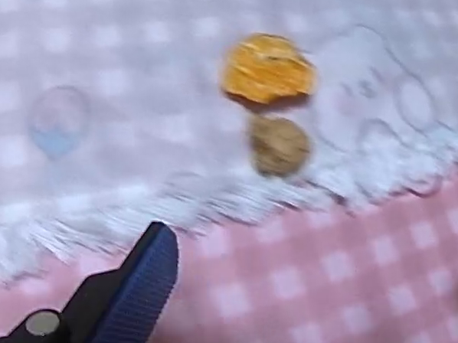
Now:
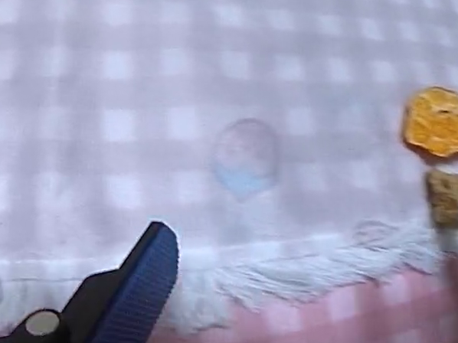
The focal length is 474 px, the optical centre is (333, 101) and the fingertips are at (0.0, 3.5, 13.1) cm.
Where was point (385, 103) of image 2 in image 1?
[205, 57]
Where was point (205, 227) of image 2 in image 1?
[20, 186]
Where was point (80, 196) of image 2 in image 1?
out of view
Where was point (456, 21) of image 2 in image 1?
out of view
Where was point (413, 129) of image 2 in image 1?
[233, 78]
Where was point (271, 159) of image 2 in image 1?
[82, 120]
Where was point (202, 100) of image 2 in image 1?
[23, 75]
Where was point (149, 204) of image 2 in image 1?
out of view
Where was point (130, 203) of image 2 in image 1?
out of view
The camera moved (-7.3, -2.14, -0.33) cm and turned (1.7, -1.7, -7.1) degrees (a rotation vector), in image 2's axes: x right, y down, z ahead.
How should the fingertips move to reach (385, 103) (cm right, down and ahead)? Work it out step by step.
Match in image 1: (205, 57)
Lens distortion: small
Corrected for the turn = (205, 57) rotated by (-1.7, 1.7, 7.1) degrees = (226, 57)
Disparity in x = 226 - 385 = -159 px
Pixels from centre = 226 - 333 = -107 px
Depth = (focal length · move right - pixels from centre · move ahead) / disparity = (474 · (-7.3) - (-107) · (-0.33)) / (-159) = (-3460.2 - 35.31) / (-159) = -3495.51 / (-159) = 22.0 cm
Right of the camera = (x - centre x) · depth / focal length = (385 - 333) · 22.0 / 474 = 2.4 cm
Down from the camera = (y - centre y) · depth / focal length = (103 - 101) · 22.0 / 474 = 0.1 cm
From the fingertips = (right, down, depth) - fingertips = (2.4, 0.1, 22.0) - (0.0, 3.5, 13.1) = (2.4, -3.4, 8.9) cm
Is that point where the fingertips would close? no
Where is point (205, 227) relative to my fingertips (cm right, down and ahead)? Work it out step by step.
Match in image 1: (20, 186)
Lens distortion: too large to triangulate
Depth ≈ 15.4 cm
Right of the camera ≈ -4.4 cm
Down from the camera ≈ 4.3 cm
From the fingertips = (right, down, depth) - fingertips = (-4.4, 4.3, 15.4) - (0.0, 3.5, 13.1) = (-4.4, 0.8, 2.3) cm
Is that point where the fingertips would close? no
